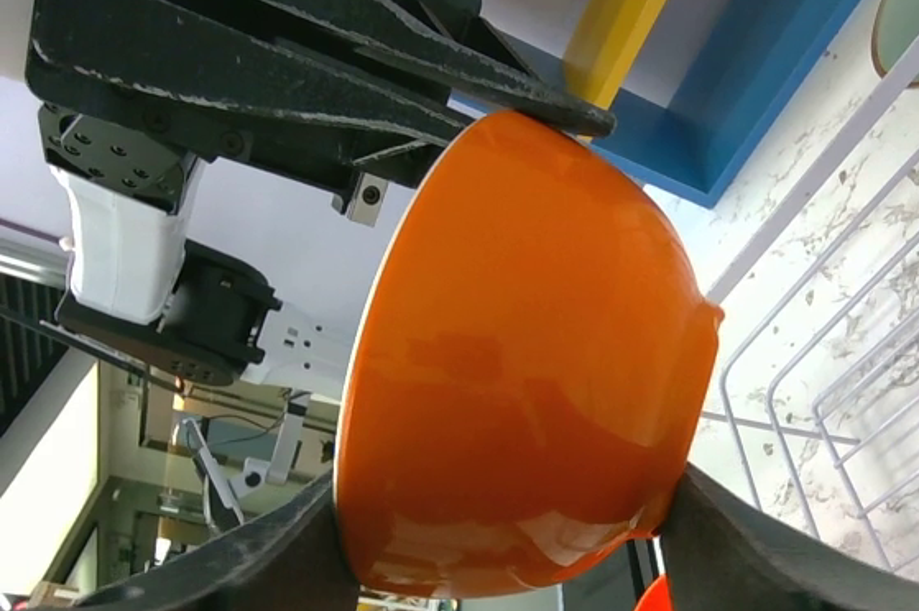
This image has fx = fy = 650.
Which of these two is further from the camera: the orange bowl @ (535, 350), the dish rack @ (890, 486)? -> The dish rack.
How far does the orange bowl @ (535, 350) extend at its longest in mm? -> 89 mm.
